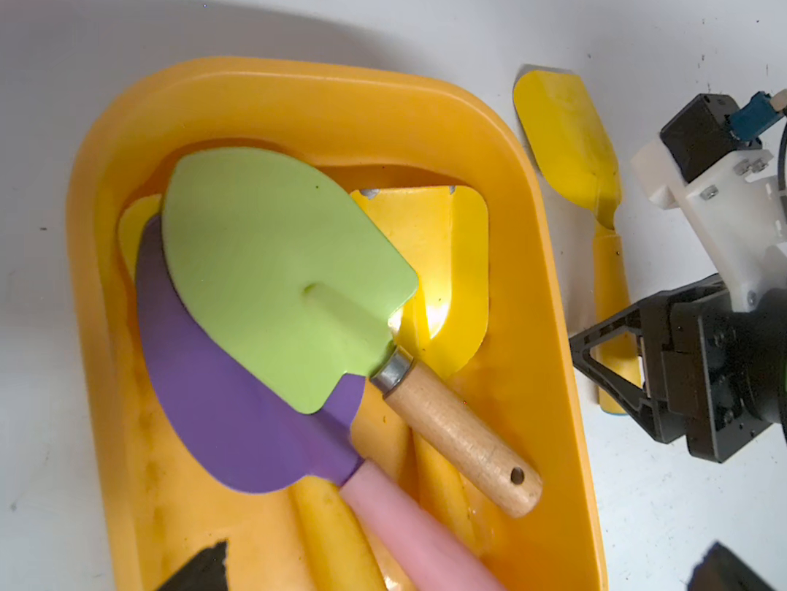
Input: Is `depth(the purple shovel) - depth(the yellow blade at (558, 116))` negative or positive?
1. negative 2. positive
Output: 1
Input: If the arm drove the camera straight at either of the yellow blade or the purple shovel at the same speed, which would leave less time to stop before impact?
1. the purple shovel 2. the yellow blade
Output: 1
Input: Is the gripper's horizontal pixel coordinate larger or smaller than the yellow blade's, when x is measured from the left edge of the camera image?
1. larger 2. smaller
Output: 2
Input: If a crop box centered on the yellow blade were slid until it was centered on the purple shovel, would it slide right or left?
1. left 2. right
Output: 1
